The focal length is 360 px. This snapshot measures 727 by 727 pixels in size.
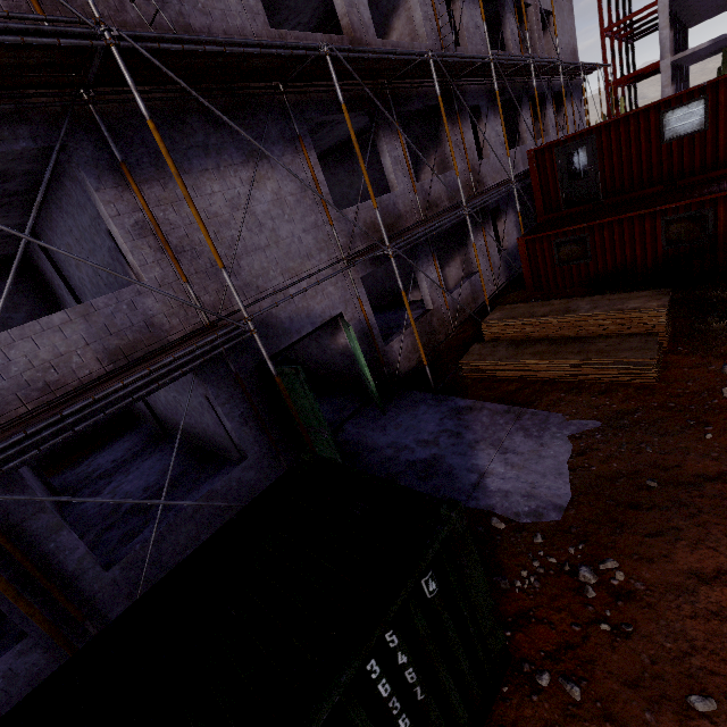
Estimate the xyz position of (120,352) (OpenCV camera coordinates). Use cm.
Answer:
(-410, -18, 614)

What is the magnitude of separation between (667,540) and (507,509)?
2.09 metres

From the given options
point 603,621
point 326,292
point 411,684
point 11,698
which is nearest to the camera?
point 411,684

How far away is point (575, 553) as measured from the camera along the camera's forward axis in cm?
514

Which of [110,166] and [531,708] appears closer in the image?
[531,708]

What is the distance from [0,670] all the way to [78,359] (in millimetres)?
4501

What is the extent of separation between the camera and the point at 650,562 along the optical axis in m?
4.63

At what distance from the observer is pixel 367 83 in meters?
9.93

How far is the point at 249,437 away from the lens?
7.83 m

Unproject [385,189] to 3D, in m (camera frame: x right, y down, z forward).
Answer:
(1.01, -7.92, 16.52)

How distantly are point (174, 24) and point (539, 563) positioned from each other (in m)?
11.0

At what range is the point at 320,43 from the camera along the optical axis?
271 inches

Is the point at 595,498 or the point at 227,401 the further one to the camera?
the point at 227,401

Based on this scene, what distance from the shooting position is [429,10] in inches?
489

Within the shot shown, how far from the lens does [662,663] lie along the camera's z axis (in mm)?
3865

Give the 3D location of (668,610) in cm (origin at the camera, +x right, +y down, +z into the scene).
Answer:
(351, 284, 418)

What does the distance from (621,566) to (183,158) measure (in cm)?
959

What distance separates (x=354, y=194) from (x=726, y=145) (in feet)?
43.4

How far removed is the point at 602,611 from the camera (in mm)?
4426

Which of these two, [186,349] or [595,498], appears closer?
[186,349]

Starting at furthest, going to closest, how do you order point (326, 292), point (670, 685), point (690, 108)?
1. point (690, 108)
2. point (326, 292)
3. point (670, 685)

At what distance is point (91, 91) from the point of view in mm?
5602

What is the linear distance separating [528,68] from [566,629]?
2056 cm
